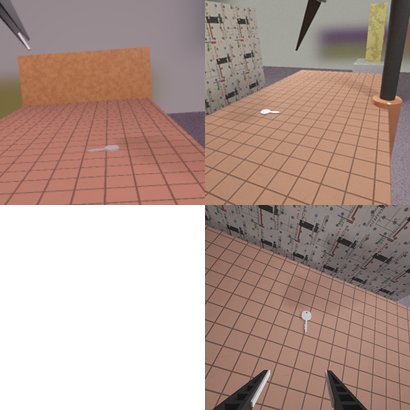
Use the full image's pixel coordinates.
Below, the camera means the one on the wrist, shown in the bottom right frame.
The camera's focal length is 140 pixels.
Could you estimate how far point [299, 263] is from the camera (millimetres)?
Maybe 436 millimetres.
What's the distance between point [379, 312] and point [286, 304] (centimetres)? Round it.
I get 30 centimetres.
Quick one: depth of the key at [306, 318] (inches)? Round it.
I'd estimate 14 inches.
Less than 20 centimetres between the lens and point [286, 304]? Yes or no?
no
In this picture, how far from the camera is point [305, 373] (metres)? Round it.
Somewhere near 0.32 metres.
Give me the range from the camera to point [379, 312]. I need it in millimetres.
441 millimetres or so.
